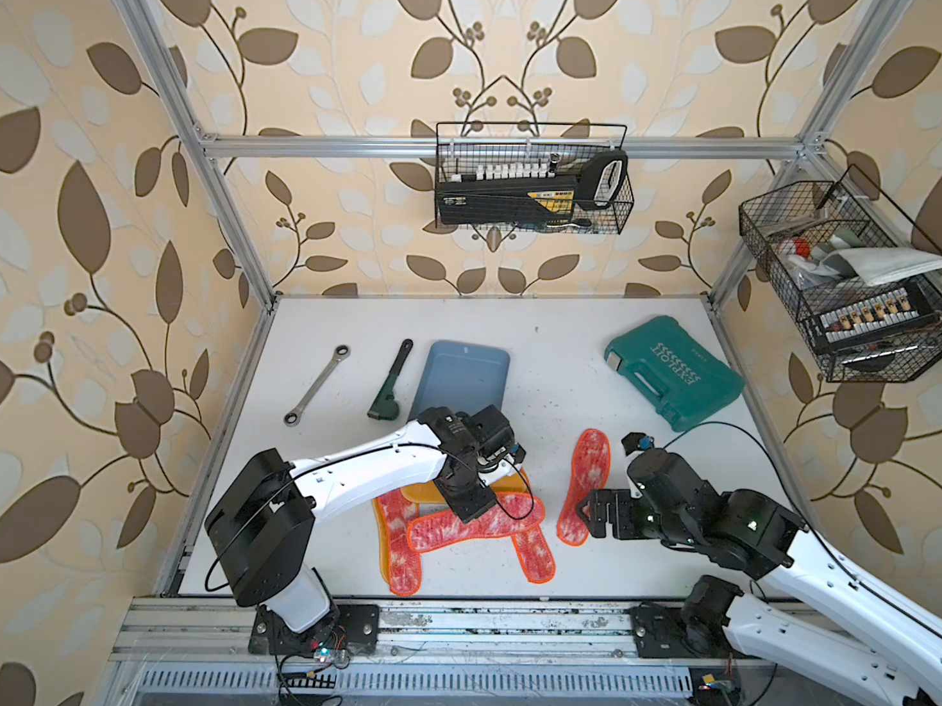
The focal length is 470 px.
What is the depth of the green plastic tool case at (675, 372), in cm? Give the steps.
True size: about 17.6 cm
Endpoints: (648, 398), (702, 345)
Size in the image = sqrt((702 - 648)^2 + (398 - 345)^2) = 76 px
Depth = focal length * true size / size in the image = 470 * 17.6 / 76 = 108.8 cm
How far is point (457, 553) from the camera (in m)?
0.84
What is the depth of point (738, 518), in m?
0.51
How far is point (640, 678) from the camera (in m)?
0.72
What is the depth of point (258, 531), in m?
0.44
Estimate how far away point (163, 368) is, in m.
0.86
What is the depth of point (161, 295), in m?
0.84
